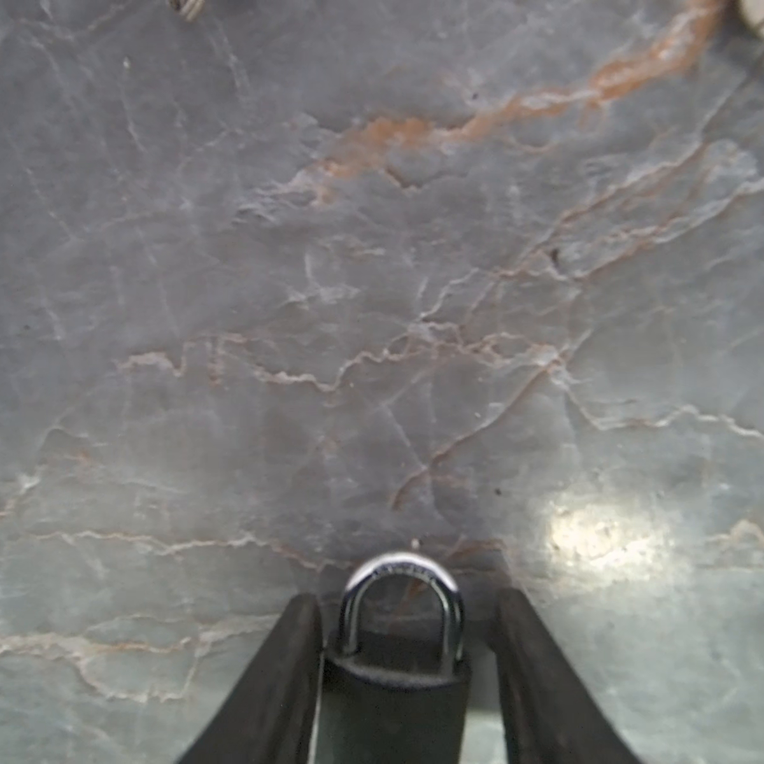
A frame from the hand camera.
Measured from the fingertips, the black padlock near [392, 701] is 0.5 in away.
